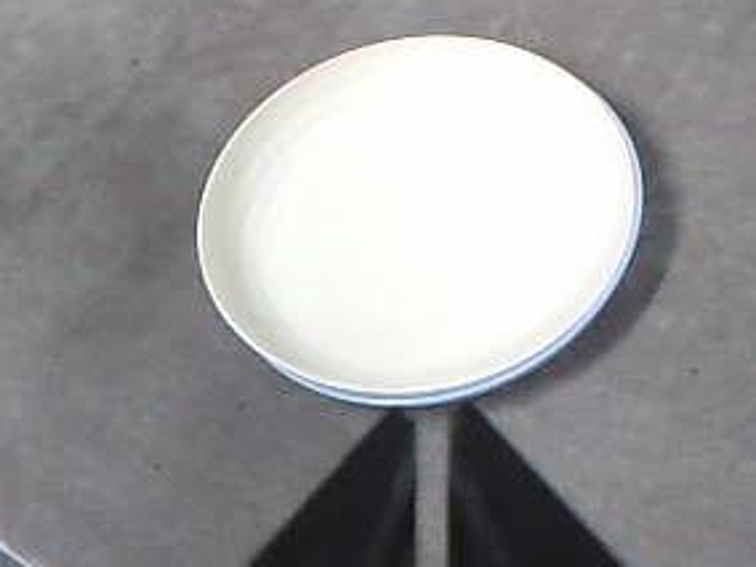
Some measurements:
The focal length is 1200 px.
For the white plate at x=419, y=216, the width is 210 millimetres.
